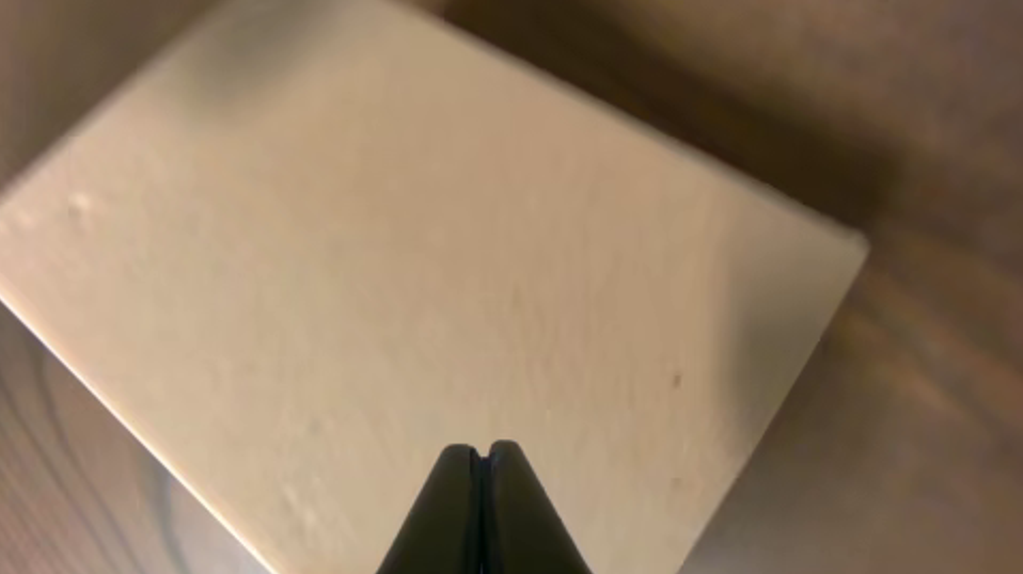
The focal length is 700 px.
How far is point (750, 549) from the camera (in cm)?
24.1
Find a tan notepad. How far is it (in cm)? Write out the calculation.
Pixel: (357, 254)
Opposite edges: (77, 129), (717, 502)
Size in pixels = √((717 − 77)² + (502 − 129)²) = 741 px
Physical size ≈ 20.0 cm
Depth = focal length × physical size / size in pixels = 700 × 20.0 / 741 = 18.9 cm
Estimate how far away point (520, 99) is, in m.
0.187
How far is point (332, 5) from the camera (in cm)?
21.2
